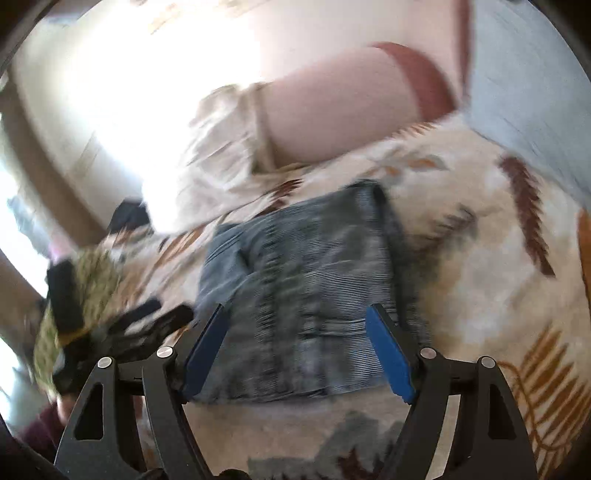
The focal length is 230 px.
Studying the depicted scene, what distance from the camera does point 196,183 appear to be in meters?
0.433

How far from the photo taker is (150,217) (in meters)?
0.546

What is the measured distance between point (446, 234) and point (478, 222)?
0.142ft

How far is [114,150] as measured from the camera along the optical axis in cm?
75.4

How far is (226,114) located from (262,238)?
0.377 metres

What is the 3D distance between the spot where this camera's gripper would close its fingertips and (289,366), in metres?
0.042

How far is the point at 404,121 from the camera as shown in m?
0.378

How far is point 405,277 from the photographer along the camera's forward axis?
156 mm

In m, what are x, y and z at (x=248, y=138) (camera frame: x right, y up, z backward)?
(-0.094, 0.226, -0.434)

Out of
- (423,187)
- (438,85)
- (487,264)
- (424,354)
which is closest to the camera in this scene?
(424,354)

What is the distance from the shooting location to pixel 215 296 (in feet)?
0.723

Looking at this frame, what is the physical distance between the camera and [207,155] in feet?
1.403

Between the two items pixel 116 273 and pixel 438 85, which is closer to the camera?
pixel 438 85

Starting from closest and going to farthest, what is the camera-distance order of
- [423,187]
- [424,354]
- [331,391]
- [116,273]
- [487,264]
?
[424,354]
[331,391]
[487,264]
[423,187]
[116,273]

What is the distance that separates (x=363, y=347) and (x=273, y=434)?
10.5 cm

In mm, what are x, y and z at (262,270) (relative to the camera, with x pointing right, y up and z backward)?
(-27, -21, -194)

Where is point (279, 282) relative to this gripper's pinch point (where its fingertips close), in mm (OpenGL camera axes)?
(-12, 8, -48)

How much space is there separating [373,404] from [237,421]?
0.118m

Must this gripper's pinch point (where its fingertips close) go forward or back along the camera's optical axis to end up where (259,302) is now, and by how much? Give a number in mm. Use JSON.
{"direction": "forward", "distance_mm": 41}

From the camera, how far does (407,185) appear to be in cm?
26.6

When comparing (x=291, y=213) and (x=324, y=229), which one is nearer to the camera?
(x=324, y=229)

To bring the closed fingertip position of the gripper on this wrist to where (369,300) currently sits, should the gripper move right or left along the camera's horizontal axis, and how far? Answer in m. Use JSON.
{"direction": "right", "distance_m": 0.051}

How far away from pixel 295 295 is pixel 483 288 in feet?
0.515

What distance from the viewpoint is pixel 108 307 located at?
0.447 metres

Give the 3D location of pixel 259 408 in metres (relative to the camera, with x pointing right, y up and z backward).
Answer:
(-0.029, -0.139, -0.156)

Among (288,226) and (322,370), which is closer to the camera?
(322,370)

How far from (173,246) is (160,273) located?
86mm
